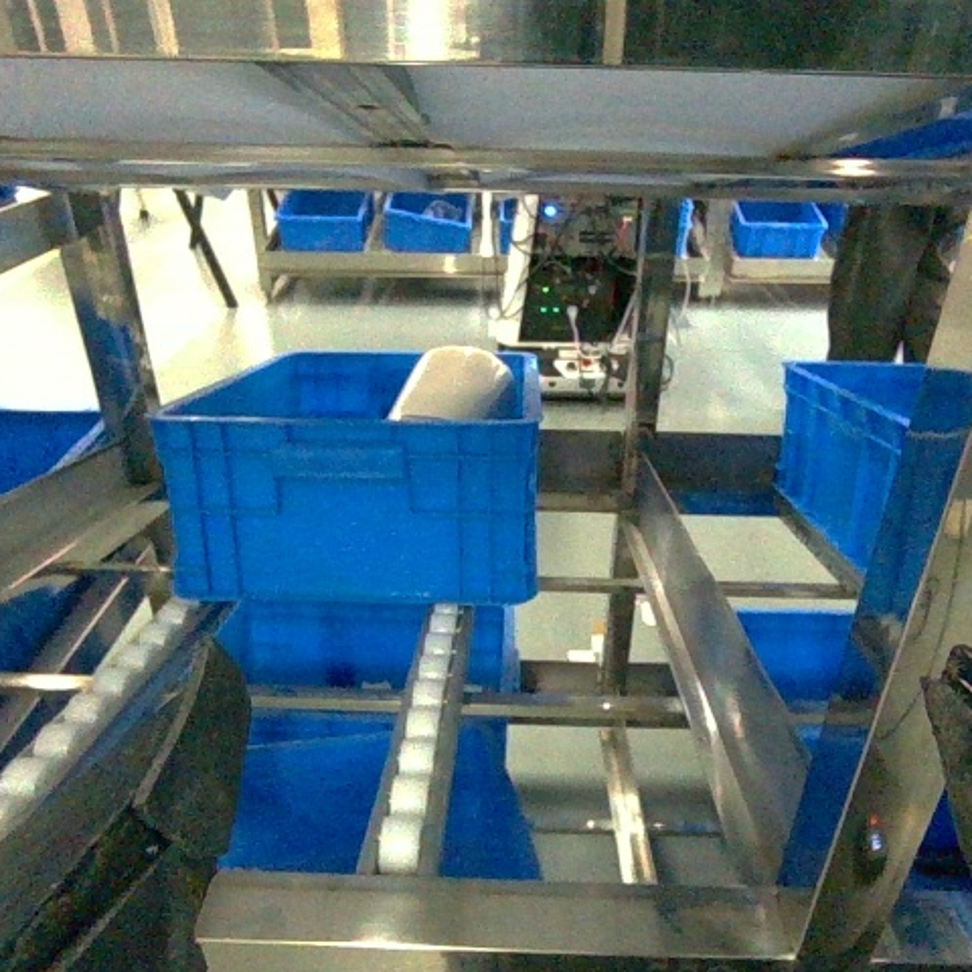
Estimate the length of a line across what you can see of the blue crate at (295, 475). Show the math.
Actual span ≈ 30.0 cm
Edges: (164, 473), (534, 479)
Span in the image = √((534 − 164)² + (479 − 473)²) = 370 px
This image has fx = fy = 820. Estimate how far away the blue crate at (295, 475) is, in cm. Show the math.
Depth = focal length × actual span ÷ span in the image = 820 × 30.0 ÷ 370 = 66.5 cm
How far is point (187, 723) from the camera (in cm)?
8.2
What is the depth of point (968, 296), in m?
0.241
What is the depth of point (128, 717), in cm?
57.5
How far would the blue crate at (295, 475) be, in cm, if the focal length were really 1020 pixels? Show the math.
Depth = focal length × actual span ÷ span in the image = 1020 × 30.0 ÷ 370 = 82.7 cm
